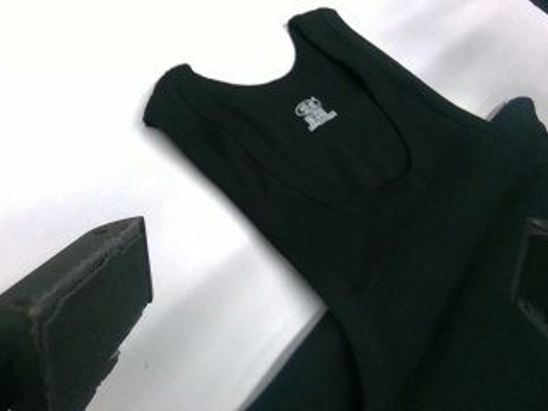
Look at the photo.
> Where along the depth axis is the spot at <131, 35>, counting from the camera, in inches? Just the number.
10.7
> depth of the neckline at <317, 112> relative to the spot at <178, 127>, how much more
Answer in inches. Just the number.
1.5
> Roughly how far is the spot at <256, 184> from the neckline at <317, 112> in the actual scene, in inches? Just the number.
3.3
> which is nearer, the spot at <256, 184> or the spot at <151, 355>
spot at <151, 355>
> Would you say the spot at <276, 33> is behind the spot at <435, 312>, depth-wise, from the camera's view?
yes
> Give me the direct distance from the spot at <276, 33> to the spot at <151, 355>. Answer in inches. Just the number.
10.2
